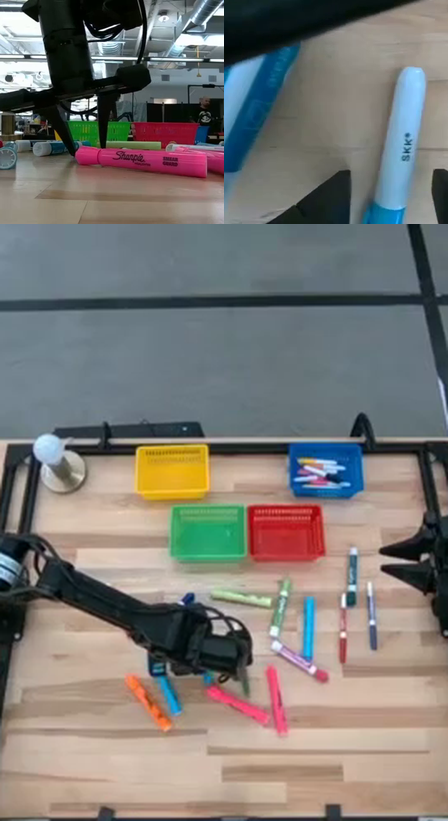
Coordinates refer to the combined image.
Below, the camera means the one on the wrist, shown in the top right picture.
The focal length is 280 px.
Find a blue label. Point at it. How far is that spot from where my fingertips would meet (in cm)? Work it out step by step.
Where the fingertips would meet: at (393, 184), depth ≈ 11.0 cm
Blue label: at (251, 122), depth ≈ 7.2 cm
Ahead = object depth − fingertip depth = 7.2 − 11.0 = -3.8 cm
Right of the fingertips ≈ -4.0 cm
Down from the fingertips ≈ -2.2 cm
Total distance = √(ahead² + right² + down²) = √((-3.8)² + (-4.0)² + (-2.2)²) = 5.9 cm
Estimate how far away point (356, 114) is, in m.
0.08
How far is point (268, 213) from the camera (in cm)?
9.0
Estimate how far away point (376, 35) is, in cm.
7.8
